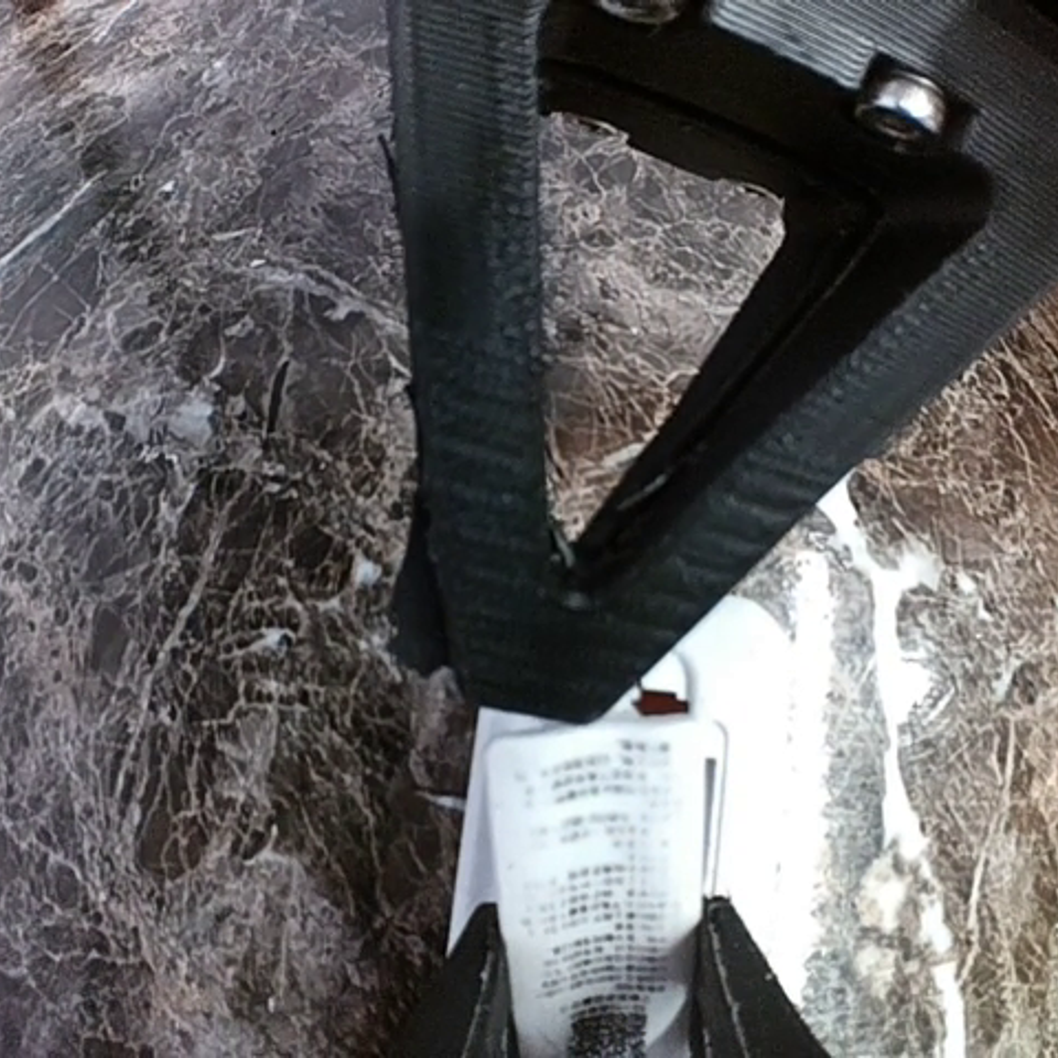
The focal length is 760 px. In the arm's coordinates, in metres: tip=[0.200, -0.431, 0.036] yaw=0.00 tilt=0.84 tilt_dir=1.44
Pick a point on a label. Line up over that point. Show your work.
Label: pixel (602, 882)
Going straight down, the gripper lands at: (605, 933)
Error right in the picture: about -0.003 m
Error up in the picture: about 0.008 m
Picture right, in the arm's axes = (cos(yaw), sin(yaw)) = (cos(0.00), sin(0.00)) = (1.000, 0.000)
Picture up, in the arm's axes = (-sin(yaw), cos(yaw)) = (0.000, 1.000)
Move = error right * picture right + error up * picture up = -0.003 * (1.000, 0.000) + 0.008 * (0.000, 1.000) = (-0.003, 0.008) m
Goal = tip + move = (0.200, -0.431) + (-0.003, 0.008) = (0.197, -0.423) m
Length of the move = sqrt((-0.003)^2 + 0.008^2) = 0.009 m
Lined up before the move (within 0.02 m)? 0.009 < 0.02, so yes
